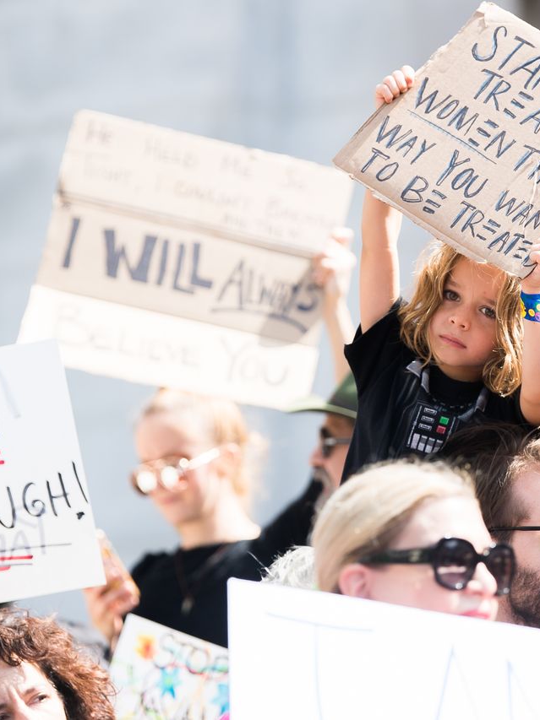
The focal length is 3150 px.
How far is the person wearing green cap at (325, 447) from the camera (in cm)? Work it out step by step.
Endpoints: (350, 372), (316, 505)
Actual size: about 37.6 cm
Size in pixels = sqrt((350 - 316)^2 + (505 - 372)^2) = 137 px
Depth = focal length * actual size / size in pixels = 3150 * 37.6 / 137 = 864.5 cm
